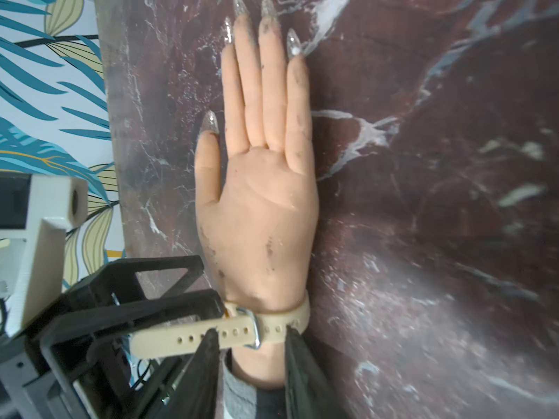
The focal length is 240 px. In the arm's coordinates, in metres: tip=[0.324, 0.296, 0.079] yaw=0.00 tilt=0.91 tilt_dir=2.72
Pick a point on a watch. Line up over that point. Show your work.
Watch: pixel (277, 321)
Spot straight below the gripper: (338, 288)
Error right in the image ≈ -0.012 m
Error up in the image ≈ -0.009 m
Image right, in the arm's axes = (cos(yaw), sin(yaw)) = (cos(0.00), sin(0.00)) = (1.000, 0.000)
Image up, in the arm's axes = (-sin(yaw), cos(yaw)) = (0.000, 1.000)
Move = error right × image right + error up × image up = -0.012 × (1.000, 0.000) + (-0.009) × (0.000, 1.000) = (-0.012, -0.009) m
New position = tip + move = (0.324, 0.296) + (-0.012, -0.009) = (0.312, 0.287) m
Length of the move = √((-0.012)² + (-0.009)²) = 0.015 m
Lined up to begin with (within 0.02 m)? 0.015 < 0.02, so yes
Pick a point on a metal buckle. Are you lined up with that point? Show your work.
Metal buckle: pixel (257, 331)
Spot straight below the gripper: (338, 288)
Error right in the image ≈ -0.016 m
Error up in the image ≈ -0.012 m
Image right, in the arm's axes = (cos(yaw), sin(yaw)) = (cos(0.00), sin(0.00)) = (1.000, 0.000)
Image up, in the arm's axes = (-sin(yaw), cos(yaw)) = (0.000, 1.000)
Move = error right × image right + error up × image up = -0.016 × (1.000, 0.000) + (-0.012) × (0.000, 1.000) = (-0.016, -0.012) m
New position = tip + move = (0.324, 0.296) + (-0.016, -0.012) = (0.308, 0.284) m
Length of the move = √((-0.016)² + (-0.012)²) = 0.02000 m
Lined up (within 0.02 m)? 0.02000 ≥ 0.02, so no
